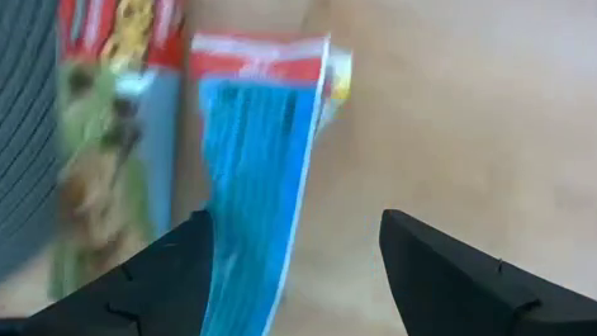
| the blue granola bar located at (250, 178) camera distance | 10.6 centimetres. |
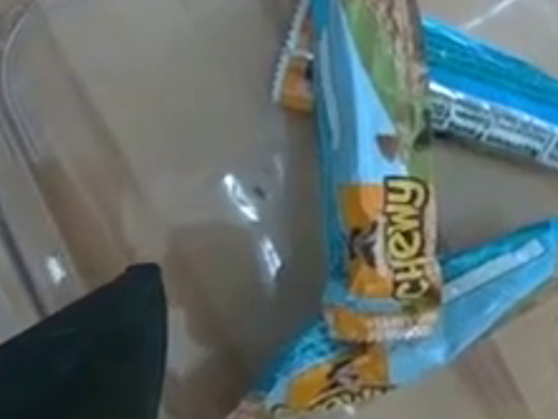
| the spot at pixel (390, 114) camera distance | 21.4 centimetres. |
